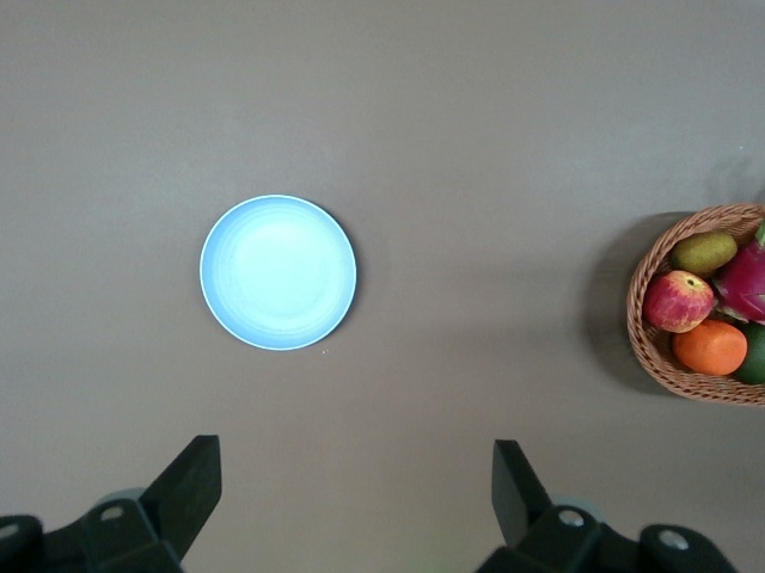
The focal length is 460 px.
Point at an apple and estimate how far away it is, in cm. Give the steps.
Position in the image: (678, 301)
Opposite edges: (663, 330), (692, 273)
Apparent span = sqrt((692 - 663)^2 + (330 - 273)^2) = 64 px
Real span: about 7.5 cm
Distance = focal length * real span / apparent span = 460 * 7.5 / 64 = 53.9 cm
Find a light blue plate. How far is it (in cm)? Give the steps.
Position in the image: (277, 265)
Opposite edges: (200, 272), (355, 272)
Apparent span = 355 - 200 = 155 px
Real span: about 19.6 cm
Distance = focal length * real span / apparent span = 460 * 19.6 / 155 = 58.2 cm
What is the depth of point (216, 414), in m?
0.64
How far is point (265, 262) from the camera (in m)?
0.60
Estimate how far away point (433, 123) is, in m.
0.58
